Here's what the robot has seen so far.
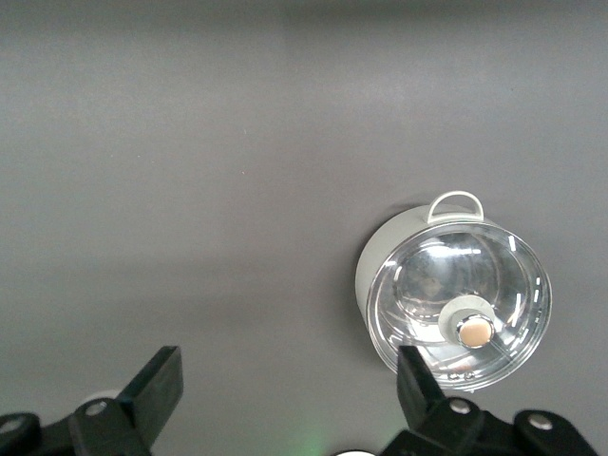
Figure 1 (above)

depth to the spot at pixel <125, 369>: 25.8 in
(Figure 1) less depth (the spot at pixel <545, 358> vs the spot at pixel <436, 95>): the spot at pixel <436, 95>
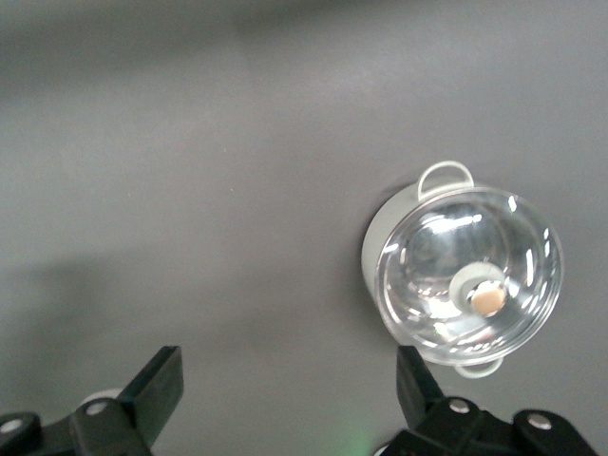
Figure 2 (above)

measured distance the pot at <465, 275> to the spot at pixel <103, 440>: 16.4 in
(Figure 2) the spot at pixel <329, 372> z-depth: 25.6 in
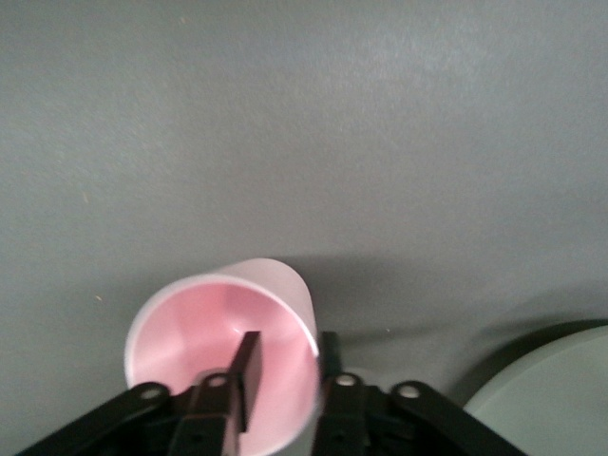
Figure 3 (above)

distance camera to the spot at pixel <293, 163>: 8.3 in
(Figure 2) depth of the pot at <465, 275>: 17.0 in
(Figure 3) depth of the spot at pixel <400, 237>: 8.4 in
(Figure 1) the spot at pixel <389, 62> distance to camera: 21.0 in
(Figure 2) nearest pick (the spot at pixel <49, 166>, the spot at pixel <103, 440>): the spot at pixel <103, 440>
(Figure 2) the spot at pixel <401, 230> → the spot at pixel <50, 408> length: 27.9 in
